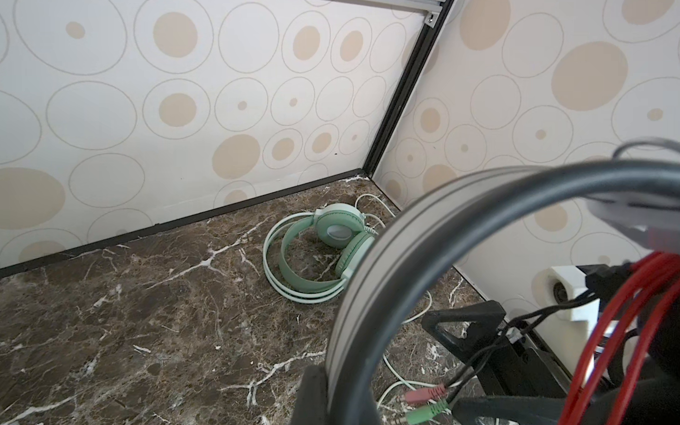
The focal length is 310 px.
[request] What depth does the camera see the spot at pixel [421, 165] at? No need to be exact.
[reply] 843 millimeters
[request] Is the spot at pixel [149, 180] farther from the camera than the spot at pixel [485, 410]? (Y/N)
[reply] Y
[request] depth of the spot at pixel [565, 317]
No need to be exact.
[reply] 241 millimeters
[request] I need to know if the spot at pixel [238, 100] is closer than 260 millimeters to the camera. (Y/N)
[reply] N
[request] Range to the spot at pixel [513, 88]? No need to be exact.
[reply] 633 millimeters
[request] How far away from the viewer does the spot at pixel [492, 37] sit? No need to be exact.
[reply] 638 millimeters
